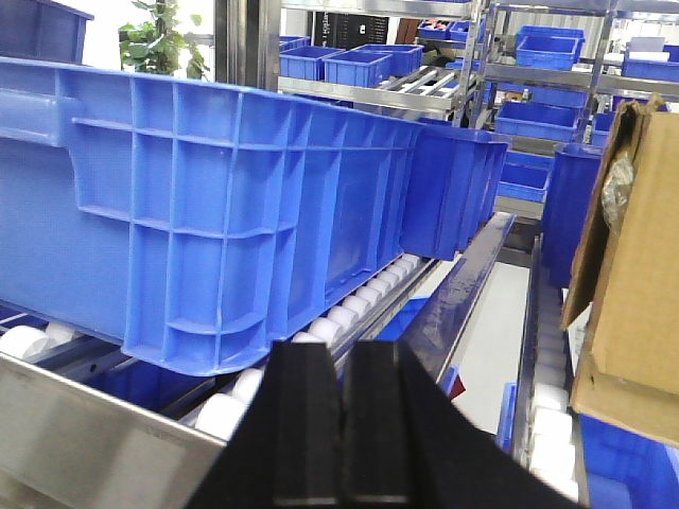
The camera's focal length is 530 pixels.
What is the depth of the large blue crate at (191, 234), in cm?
29.9
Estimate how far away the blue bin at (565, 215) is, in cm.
63.5
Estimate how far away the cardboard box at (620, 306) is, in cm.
33.4
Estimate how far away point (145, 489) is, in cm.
23.6
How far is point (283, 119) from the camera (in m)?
0.310
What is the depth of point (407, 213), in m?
0.675
